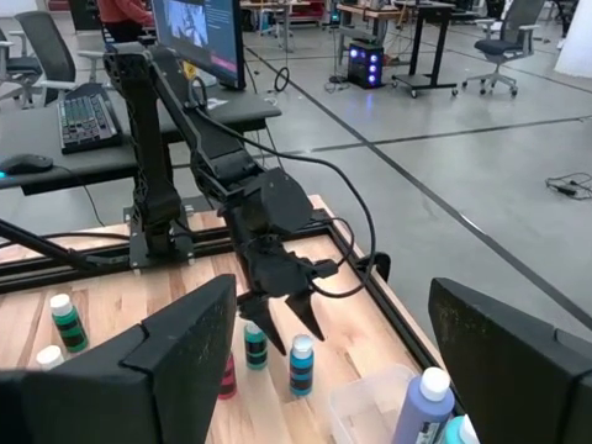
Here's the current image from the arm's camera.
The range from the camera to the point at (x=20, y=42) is 417.6 cm.
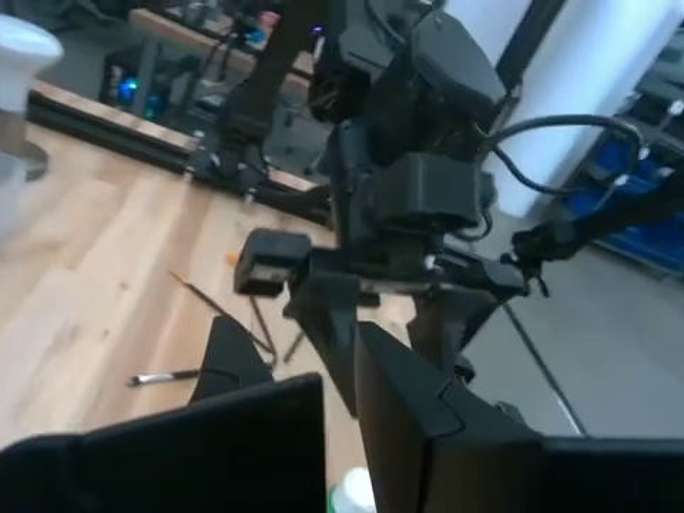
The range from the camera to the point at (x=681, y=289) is 491.3 cm.
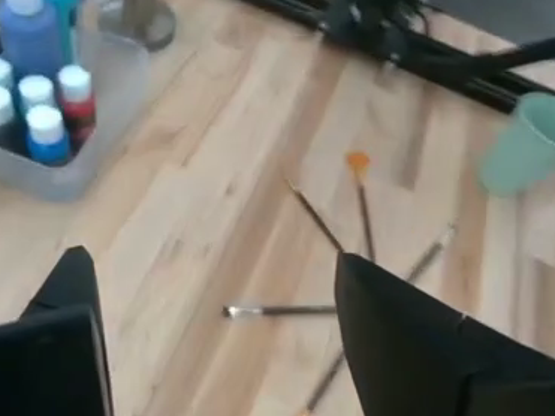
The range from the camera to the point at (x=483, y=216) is 58.3 cm.
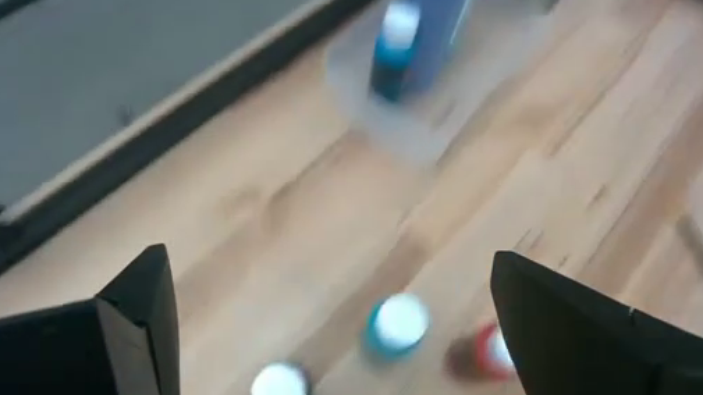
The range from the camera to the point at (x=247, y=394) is 31.7 cm.
